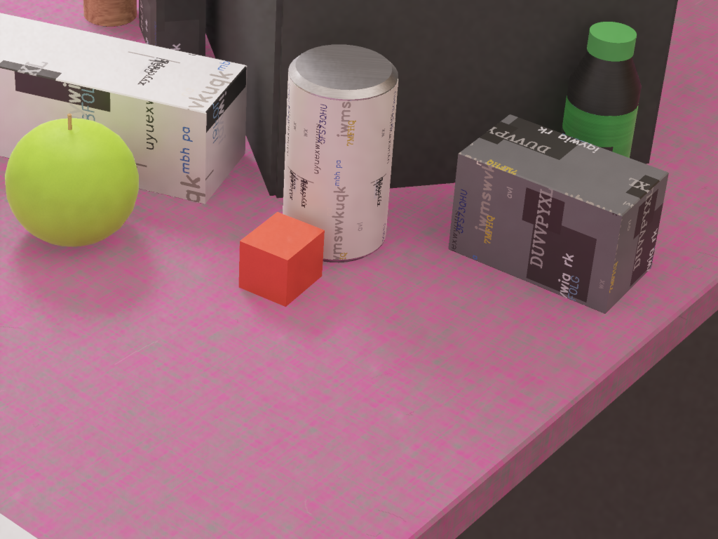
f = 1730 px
**Question:** How far is the box at (557, 212) from where the picture was taken? Answer in cm. Leave out the unit.
**Answer:** 103.6

**Question:** which one is more distant the surface at (53, 50) or the surface at (495, 490)
**Answer:** surface at (53, 50)

**Question:** Check whether the distance from the camera to the can at (341, 147) exceeds 190 cm.
**Answer:** no

**Question:** Let me know the depth of the surface at (561, 128). Answer in cm. Leave out the unit.
**Answer:** 116.4

**Question:** Find the depth of the block at (281, 259). Answer in cm. Leave out the unit.
**Answer:** 102.1

**Question:** I want the one farther from the camera, the surface at (623, 276) or the surface at (329, 491).
**Answer:** surface at (623, 276)

**Question:** Give the 3D distance separating the surface at (53, 50) and the can at (341, 147). Answer in cm. Leave out the unit.
**Answer:** 23.5

